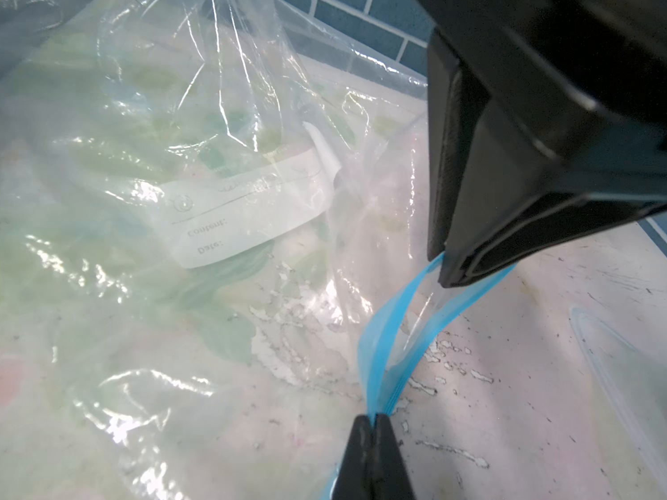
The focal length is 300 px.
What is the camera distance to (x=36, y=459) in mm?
112

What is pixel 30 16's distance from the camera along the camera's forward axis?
0.821 ft

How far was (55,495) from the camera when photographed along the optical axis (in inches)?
4.26

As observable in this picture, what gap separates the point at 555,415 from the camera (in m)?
0.178

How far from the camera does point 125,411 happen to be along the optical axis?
0.126 m

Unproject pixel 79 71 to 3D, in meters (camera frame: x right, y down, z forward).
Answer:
(-0.172, -0.114, 0.232)

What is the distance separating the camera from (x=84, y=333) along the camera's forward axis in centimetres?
13.9

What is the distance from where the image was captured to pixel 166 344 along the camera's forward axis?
14.4 cm

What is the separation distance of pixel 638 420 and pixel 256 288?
286mm

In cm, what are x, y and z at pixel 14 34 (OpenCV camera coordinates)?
(-21.0, -13.4, 23.2)

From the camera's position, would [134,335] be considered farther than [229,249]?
No

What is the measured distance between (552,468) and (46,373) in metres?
0.248

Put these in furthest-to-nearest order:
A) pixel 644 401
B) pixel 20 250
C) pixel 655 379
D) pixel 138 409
pixel 655 379, pixel 644 401, pixel 20 250, pixel 138 409

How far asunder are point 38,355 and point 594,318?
379 mm

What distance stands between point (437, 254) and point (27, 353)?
162 mm

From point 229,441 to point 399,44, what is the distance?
1.548 ft

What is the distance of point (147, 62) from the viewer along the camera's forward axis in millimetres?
263

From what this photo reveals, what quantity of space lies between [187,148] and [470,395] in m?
0.236

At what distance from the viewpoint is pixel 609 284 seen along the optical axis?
0.979ft

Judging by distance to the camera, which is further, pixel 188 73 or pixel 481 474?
pixel 188 73

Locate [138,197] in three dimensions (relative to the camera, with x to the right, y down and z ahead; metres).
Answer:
(-0.109, -0.027, 0.185)

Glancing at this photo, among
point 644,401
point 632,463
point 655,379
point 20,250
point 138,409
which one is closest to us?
point 138,409
